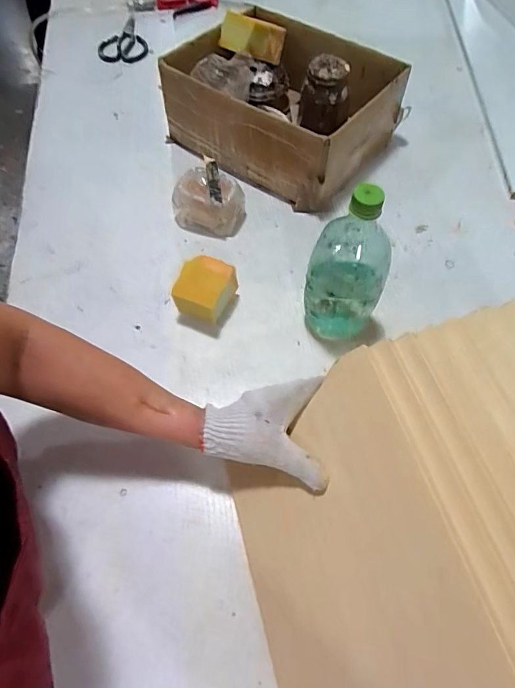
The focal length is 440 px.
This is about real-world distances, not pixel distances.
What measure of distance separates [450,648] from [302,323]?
366 mm

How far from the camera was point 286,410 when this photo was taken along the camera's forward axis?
0.420 meters

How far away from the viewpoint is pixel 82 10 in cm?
108.0

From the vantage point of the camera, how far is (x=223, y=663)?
394 mm

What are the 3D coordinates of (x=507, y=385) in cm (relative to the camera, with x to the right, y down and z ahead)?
(22.6, 3.7, 40.1)

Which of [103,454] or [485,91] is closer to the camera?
[103,454]

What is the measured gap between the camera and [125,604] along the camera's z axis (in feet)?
1.362

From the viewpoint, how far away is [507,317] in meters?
0.424

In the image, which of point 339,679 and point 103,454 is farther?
point 103,454

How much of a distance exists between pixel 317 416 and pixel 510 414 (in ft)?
0.552

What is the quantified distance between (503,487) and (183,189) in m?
0.529

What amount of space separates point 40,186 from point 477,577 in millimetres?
780

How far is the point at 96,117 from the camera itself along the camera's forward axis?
0.834 metres

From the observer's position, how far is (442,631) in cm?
32.6

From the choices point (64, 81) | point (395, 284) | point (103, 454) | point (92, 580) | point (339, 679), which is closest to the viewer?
point (339, 679)

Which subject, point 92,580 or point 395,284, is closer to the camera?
point 92,580

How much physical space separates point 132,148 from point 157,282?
326mm

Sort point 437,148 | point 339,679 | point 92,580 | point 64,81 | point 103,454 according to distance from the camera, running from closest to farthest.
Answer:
point 339,679 < point 92,580 < point 103,454 < point 437,148 < point 64,81

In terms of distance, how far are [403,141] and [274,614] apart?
75.6 cm

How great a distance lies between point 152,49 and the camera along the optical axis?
939 mm

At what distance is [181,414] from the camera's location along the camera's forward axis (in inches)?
16.88

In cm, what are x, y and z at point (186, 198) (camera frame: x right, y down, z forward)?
(-10.1, -20.7, 62.9)

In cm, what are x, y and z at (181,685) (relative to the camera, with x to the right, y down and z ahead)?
(-6.6, 29.7, 38.5)
